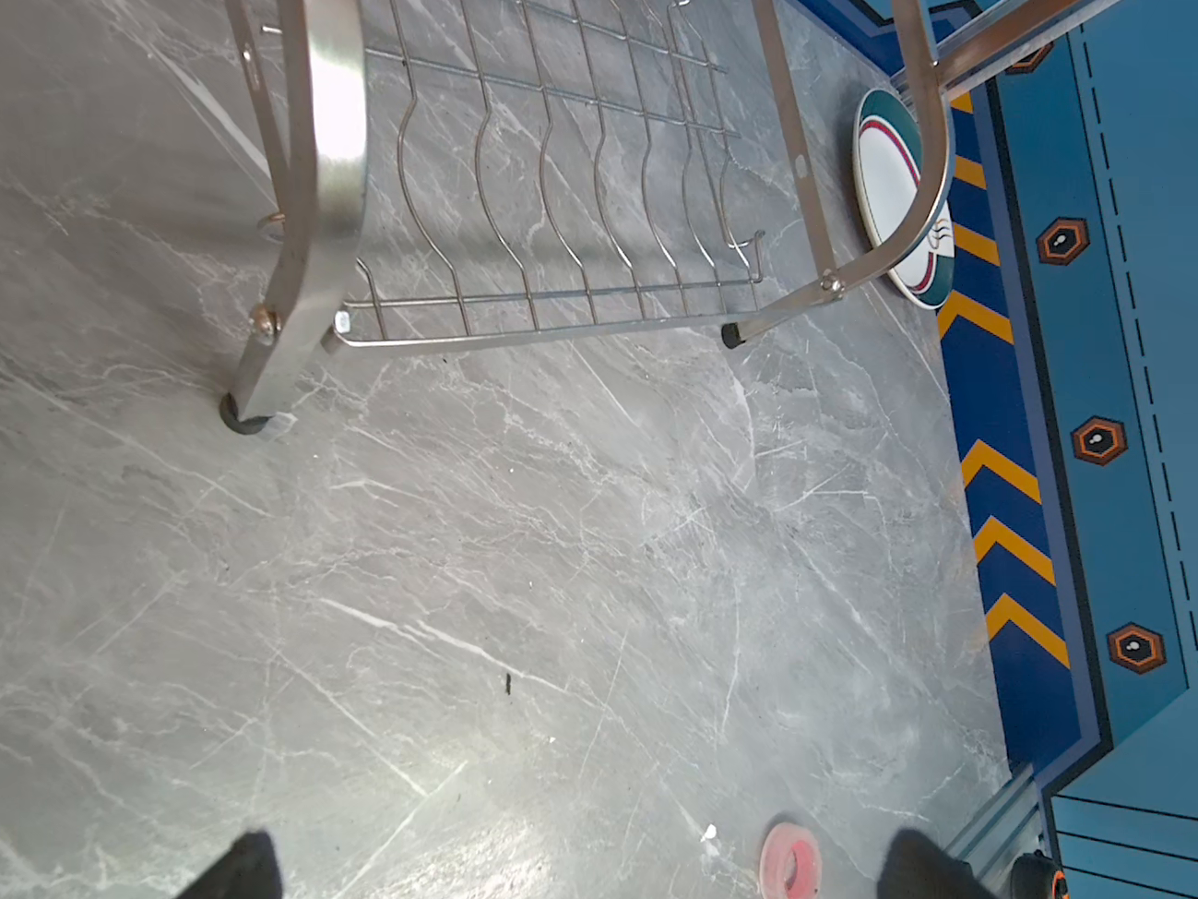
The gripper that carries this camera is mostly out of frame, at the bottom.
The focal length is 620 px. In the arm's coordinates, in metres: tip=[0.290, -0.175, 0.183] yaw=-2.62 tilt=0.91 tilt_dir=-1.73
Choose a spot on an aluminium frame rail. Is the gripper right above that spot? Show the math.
Aluminium frame rail: at (303, 318)
Going straight down, the gripper lands at: (281, 742)
Error right in the image ≈ -0.028 m (measured parallel to the ground, though from here the point appears right of the landing spot)
Error up in the image ≈ 0.106 m
Image right, in the arm's axes = (cos(yaw), sin(yaw)) = (cos(-2.62), sin(-2.62)) = (-0.867, -0.498)
Image up, in the arm's axes = (-sin(yaw), cos(yaw)) = (0.498, -0.867)
Move = error right · image right + error up · image up = -0.028 · (-0.867, -0.498) + 0.106 · (0.498, -0.867) = (0.077, -0.078) m
Goal = tip + move = (0.290, -0.175) + (0.077, -0.078) = (0.367, -0.253) m
Length of the move = √(0.077² + (-0.078)²) = 0.110 m
Lined up (within 0.02 m)? 0.110 ≥ 0.02, so no
